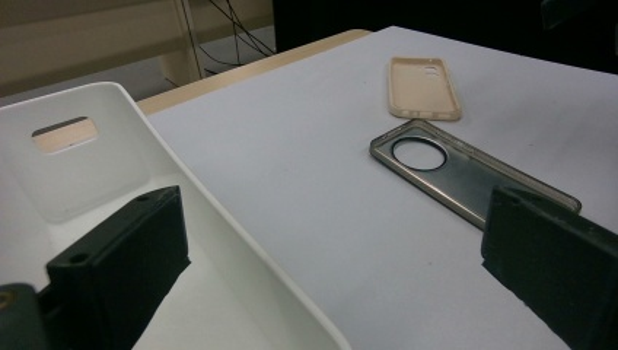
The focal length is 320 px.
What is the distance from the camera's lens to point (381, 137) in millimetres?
334

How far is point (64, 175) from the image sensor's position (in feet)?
0.807

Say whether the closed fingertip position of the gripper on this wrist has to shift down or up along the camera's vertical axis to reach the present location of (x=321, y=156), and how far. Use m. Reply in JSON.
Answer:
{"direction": "up", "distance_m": 0.026}

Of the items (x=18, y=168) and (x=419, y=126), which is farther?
(x=419, y=126)

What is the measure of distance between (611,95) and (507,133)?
0.179 m

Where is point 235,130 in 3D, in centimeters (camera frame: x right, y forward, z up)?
(-8.4, 36.1, 5.1)

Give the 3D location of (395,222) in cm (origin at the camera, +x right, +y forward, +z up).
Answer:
(6.9, 25.0, -3.7)

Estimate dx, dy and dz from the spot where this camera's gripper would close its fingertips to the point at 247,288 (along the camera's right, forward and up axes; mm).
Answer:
(-42, 51, -51)

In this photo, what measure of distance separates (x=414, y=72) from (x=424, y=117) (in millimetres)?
132

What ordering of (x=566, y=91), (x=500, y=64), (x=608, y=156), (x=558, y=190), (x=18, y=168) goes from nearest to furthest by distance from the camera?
(x=18, y=168) < (x=558, y=190) < (x=608, y=156) < (x=566, y=91) < (x=500, y=64)

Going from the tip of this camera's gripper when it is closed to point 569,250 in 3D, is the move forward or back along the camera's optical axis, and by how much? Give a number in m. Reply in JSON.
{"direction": "back", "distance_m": 0.047}

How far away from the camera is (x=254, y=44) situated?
6.934ft

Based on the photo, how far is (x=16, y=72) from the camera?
126.9 centimetres

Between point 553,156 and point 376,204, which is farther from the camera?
point 553,156

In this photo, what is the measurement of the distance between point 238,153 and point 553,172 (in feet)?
0.990

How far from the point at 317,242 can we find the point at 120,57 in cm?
162.8

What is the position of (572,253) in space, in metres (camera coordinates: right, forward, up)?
(0.055, 0.066, -0.016)

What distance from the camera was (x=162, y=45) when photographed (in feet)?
5.096

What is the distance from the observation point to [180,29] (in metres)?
1.559

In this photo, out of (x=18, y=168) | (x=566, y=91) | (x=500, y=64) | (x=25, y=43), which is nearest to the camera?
(x=18, y=168)

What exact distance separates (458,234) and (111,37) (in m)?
1.663

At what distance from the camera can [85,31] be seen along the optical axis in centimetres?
132.7

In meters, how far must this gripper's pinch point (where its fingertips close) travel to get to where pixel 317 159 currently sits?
0.204

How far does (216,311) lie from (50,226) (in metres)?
0.168

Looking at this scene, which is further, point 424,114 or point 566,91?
point 566,91

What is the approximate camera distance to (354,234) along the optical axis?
24.3 centimetres

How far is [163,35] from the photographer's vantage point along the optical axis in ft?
5.021
